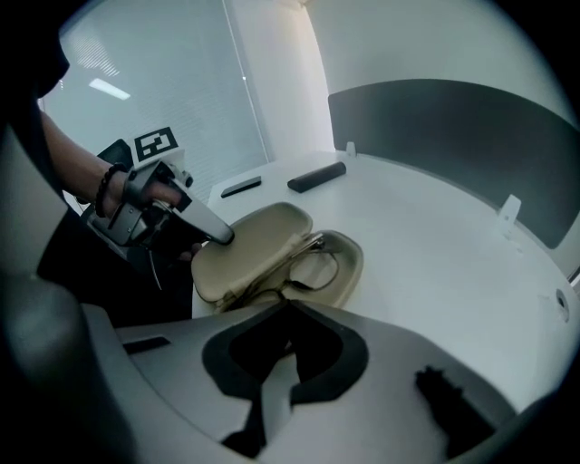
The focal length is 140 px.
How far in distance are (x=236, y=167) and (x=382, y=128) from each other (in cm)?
67.5

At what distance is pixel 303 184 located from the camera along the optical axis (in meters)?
0.313

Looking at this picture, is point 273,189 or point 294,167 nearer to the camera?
point 273,189

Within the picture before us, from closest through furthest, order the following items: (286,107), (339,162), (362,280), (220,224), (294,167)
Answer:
(362,280) < (220,224) < (339,162) < (294,167) < (286,107)

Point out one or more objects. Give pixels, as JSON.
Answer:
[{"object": "lid", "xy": [255, 249]}]

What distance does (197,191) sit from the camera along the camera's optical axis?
0.650 m

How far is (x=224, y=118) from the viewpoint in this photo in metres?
0.510

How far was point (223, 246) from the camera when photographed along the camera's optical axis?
6.69 inches

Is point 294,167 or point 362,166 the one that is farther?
point 294,167

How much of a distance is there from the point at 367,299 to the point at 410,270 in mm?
67

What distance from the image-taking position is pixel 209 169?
61.6 cm

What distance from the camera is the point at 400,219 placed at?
19.0 cm

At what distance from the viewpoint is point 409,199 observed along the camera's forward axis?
21.9cm

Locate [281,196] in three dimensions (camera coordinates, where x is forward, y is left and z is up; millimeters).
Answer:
(332, 28, 89)

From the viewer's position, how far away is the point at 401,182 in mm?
270

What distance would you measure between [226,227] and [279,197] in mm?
186

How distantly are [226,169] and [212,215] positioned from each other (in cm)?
63.9

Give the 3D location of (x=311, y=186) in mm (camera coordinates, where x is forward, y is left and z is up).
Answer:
(322, -45, 112)
